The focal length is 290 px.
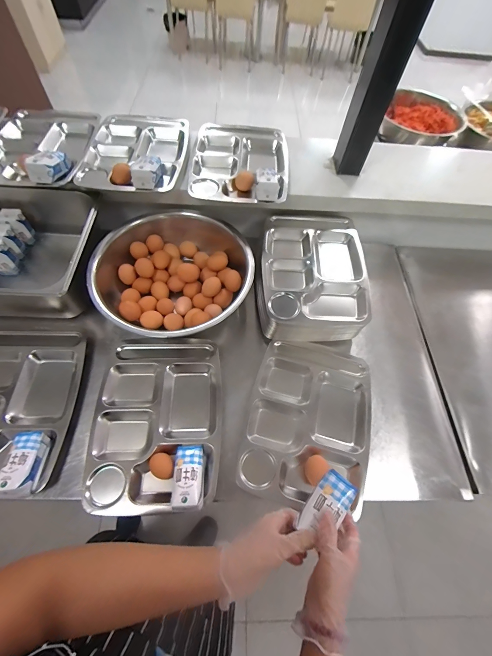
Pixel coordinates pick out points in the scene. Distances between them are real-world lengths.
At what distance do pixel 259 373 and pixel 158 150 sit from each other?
2.242 ft

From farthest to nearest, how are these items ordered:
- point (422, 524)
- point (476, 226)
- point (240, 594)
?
point (422, 524)
point (476, 226)
point (240, 594)

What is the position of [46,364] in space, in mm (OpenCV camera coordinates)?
(-435, 80, 625)

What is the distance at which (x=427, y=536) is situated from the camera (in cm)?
120.1

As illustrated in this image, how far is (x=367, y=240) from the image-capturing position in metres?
0.84

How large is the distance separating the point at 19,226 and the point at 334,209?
0.79 m

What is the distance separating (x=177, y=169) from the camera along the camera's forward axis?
74.2cm

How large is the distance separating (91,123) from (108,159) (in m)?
0.13

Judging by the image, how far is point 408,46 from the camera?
1.813ft

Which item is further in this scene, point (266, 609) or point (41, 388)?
point (266, 609)

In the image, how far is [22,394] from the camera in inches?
23.32

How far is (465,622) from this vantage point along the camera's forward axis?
119.2 centimetres

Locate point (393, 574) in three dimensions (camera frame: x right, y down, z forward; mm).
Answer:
(611, 1018, 1184)

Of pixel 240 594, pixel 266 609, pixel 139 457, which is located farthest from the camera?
pixel 266 609

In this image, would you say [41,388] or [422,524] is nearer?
[41,388]

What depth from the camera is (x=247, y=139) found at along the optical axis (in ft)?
2.63

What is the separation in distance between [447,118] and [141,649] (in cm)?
173.6

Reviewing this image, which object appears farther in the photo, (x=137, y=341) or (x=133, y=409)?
(x=137, y=341)

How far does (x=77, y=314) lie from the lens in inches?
27.63

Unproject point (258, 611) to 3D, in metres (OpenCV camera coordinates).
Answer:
(0.046, 1.020, 1.031)

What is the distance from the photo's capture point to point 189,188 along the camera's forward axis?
27.18 inches

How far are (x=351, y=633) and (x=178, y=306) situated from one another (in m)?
1.46

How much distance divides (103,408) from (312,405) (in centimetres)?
43.3
